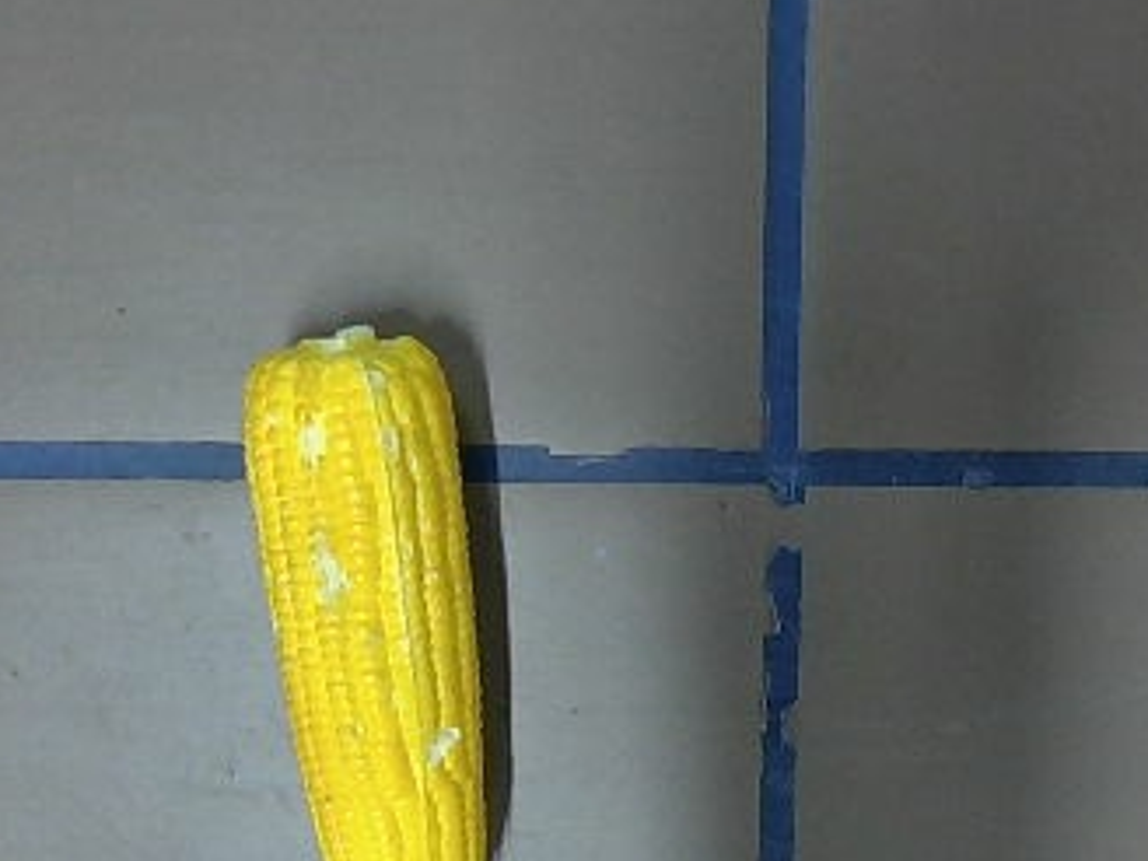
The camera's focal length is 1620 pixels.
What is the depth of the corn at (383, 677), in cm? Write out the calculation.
Actual span ≈ 4.8 cm
Opposite edges: (284, 690), (478, 666)
Span in pixels = √((478 − 284)² + (690 − 666)²) = 195 px
Distance from the camera = focal length × actual span ÷ span in pixels = 1620 × 4.8 ÷ 195 = 39.9 cm
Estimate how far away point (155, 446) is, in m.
0.428
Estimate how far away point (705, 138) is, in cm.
41.8
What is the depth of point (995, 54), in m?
0.416
